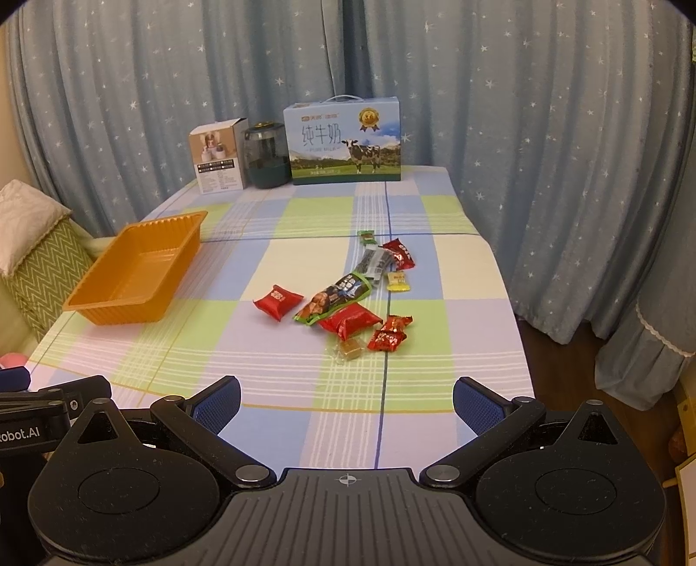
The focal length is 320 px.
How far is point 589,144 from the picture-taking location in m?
0.75

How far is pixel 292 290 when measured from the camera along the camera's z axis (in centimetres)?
47.1

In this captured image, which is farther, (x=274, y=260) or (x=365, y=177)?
(x=365, y=177)

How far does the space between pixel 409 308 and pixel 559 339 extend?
1183 mm

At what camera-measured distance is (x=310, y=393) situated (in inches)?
13.26

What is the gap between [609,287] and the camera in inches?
43.03

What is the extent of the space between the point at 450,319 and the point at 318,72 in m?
0.73

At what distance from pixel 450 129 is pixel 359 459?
881mm

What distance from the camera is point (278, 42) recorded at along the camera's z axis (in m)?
0.74

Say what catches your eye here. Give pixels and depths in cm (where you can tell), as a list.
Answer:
- dark glass jar (266, 155)
- empty orange plastic tray (131, 307): 39.7 cm
- small white box (218, 157): 74.0 cm
- clear-wrapped candy (348, 349)
- long green packet (335, 297): 42.3 cm
- milk carton box (344, 142): 70.3 cm

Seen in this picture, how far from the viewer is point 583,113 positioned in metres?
0.70

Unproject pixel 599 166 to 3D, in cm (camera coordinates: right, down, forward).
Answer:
(83.7, -44.5, 76.7)

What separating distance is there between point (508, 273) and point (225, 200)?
42.01 inches

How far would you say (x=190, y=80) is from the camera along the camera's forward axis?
770 mm

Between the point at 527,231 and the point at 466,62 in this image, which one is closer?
the point at 466,62

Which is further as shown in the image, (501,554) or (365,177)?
(365,177)

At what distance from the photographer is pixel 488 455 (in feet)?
0.20

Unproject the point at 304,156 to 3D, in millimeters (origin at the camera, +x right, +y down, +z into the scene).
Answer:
(-103, -350, 733)
